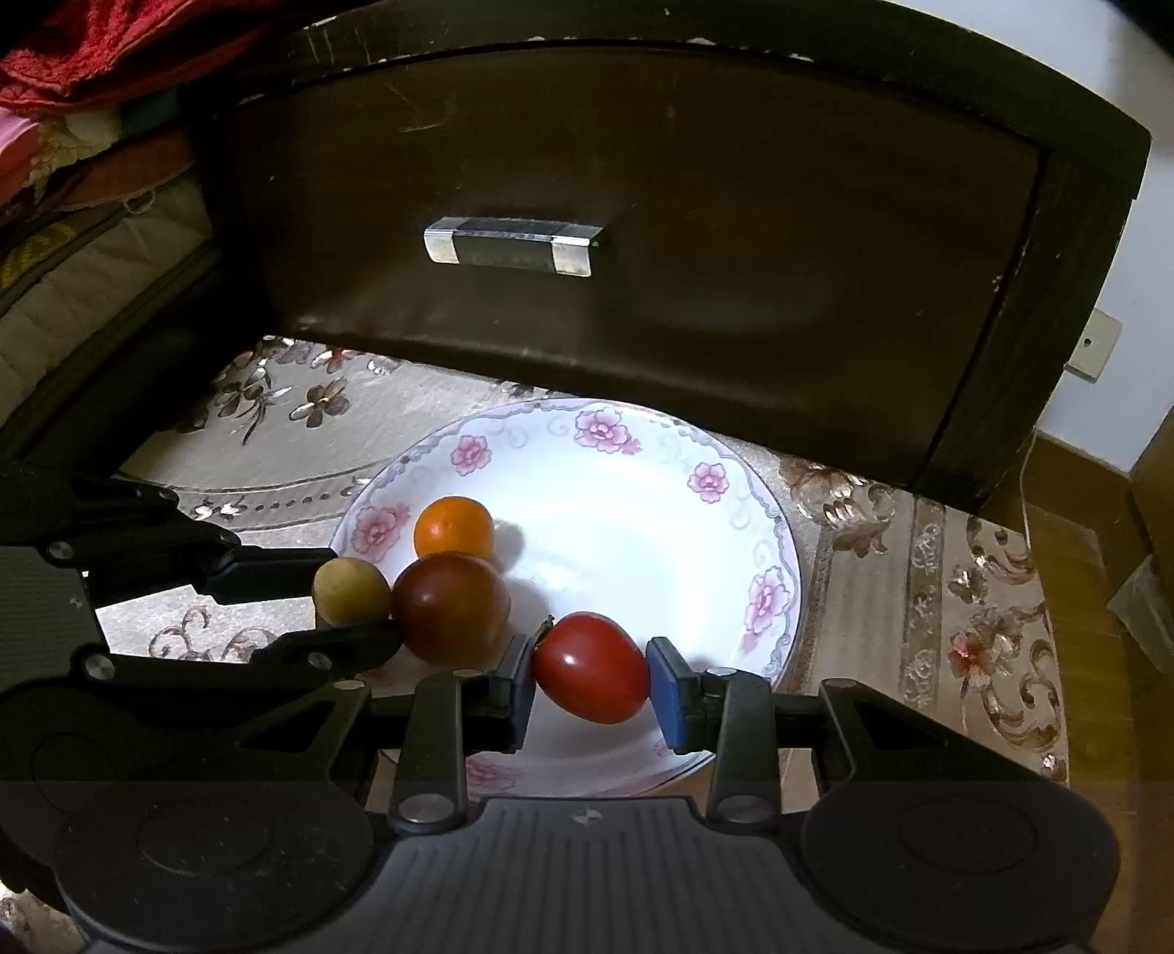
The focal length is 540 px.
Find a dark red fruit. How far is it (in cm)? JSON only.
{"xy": [450, 606], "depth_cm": 16.9}
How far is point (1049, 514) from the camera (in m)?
0.586
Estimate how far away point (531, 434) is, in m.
0.248
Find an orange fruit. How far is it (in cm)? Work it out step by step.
Position in the image: (453, 526)
Opposite edges: (414, 526), (494, 531)
Size in the image = sqrt((494 - 414)**2 + (531 - 526)**2) = 80 px
Real size ~ 3.2 cm
Distance from the camera = focal length * real size / size in the image = 540 * 3.2 / 80 = 21.6 cm
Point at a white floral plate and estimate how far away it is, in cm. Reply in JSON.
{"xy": [646, 513], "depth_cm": 23.1}
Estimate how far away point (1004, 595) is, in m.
0.204
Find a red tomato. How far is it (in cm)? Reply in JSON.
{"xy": [591, 667], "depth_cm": 13.0}
